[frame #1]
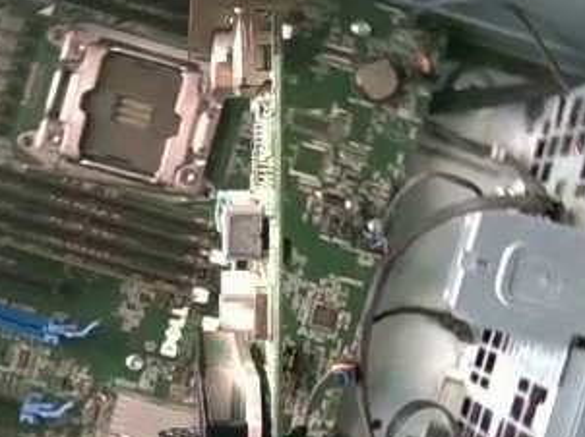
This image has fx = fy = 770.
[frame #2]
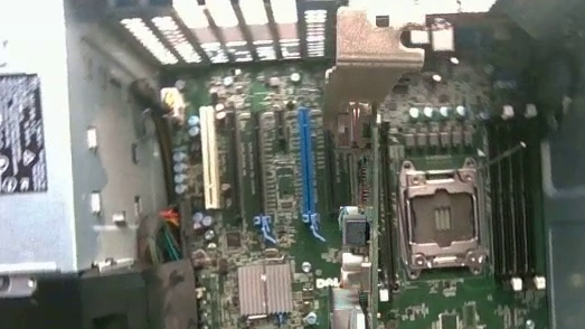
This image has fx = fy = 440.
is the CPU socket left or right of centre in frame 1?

left

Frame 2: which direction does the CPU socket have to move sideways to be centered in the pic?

left

